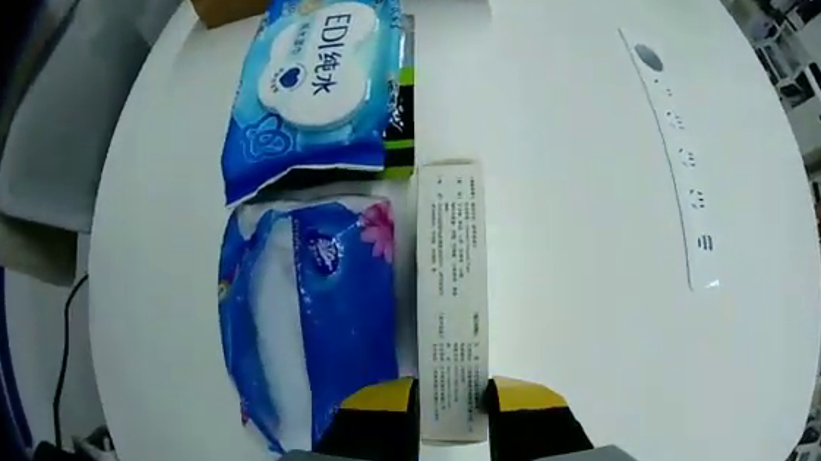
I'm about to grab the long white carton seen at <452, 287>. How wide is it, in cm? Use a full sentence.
For the long white carton seen at <452, 287>, the width is 2.6 centimeters.

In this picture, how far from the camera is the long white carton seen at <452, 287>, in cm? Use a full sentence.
Measured from the camera, the long white carton seen at <452, 287> is 11.5 centimeters away.

